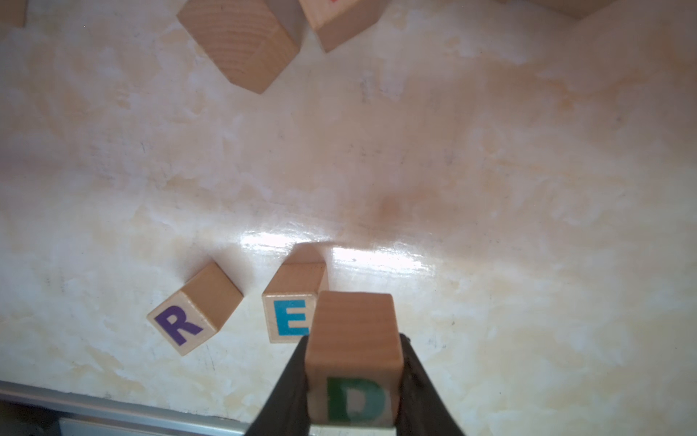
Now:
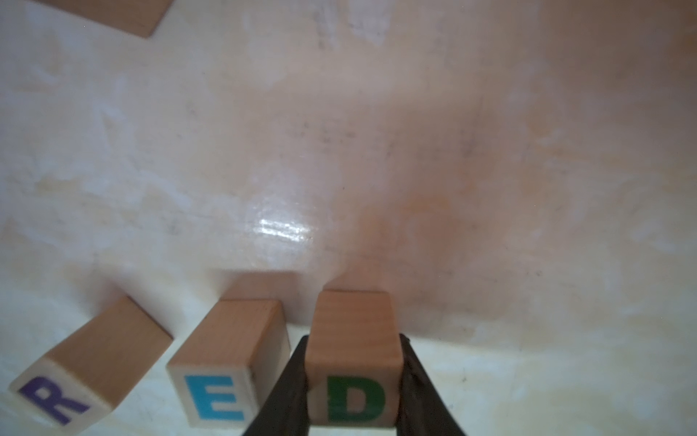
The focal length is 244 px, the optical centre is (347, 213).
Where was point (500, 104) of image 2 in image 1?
[466, 134]
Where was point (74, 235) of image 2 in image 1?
[185, 217]
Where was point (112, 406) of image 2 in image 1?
[216, 329]
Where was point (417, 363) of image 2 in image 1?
on the gripper
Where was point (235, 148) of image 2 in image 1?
[305, 158]
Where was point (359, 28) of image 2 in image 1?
[386, 92]
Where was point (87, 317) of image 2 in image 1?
[181, 280]
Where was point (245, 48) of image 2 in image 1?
[318, 100]
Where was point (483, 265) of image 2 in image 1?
[462, 235]
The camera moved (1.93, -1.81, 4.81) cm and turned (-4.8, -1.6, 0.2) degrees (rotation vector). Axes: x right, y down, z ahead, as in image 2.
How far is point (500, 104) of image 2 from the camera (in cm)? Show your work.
Same point in image 1: (466, 134)
Lens distortion: small, but non-square pixels can throw off triangulation
Depth: about 7.4 cm
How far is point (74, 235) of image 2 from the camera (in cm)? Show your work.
Same point in image 1: (185, 217)
Lens distortion: small
Without the rotation = (185, 217) rotated by (4.8, 1.6, -0.2) degrees = (194, 197)
Disparity in x = 194 - 74 = 120 px
Pixels from centre = 194 - 347 = -153 px
Depth = (focal length * move right - pixels from centre * move ahead) / disparity = (244 * 1.93 - (-153) * 4.81) / 120 = (470.92 - (-735.93)) / 120 = 1206.85 / 120 = 10.1 cm
